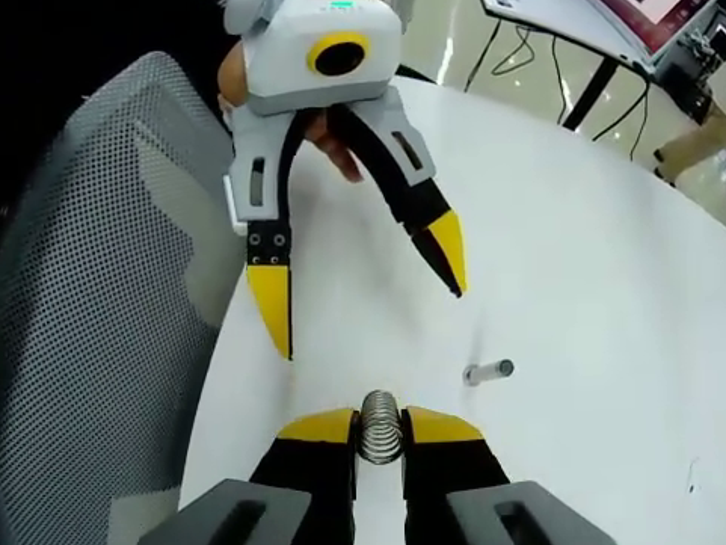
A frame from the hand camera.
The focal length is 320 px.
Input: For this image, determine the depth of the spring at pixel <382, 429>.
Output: Maybe 10.0 cm.
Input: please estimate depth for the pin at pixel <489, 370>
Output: That's 19.1 cm.
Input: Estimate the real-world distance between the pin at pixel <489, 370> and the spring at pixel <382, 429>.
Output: About 12.0 cm, straight-line.
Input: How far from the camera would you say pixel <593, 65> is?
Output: It's about 186.8 cm away.
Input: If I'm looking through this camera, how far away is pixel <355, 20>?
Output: About 9.7 cm from the camera.
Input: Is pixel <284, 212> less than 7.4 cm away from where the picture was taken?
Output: no
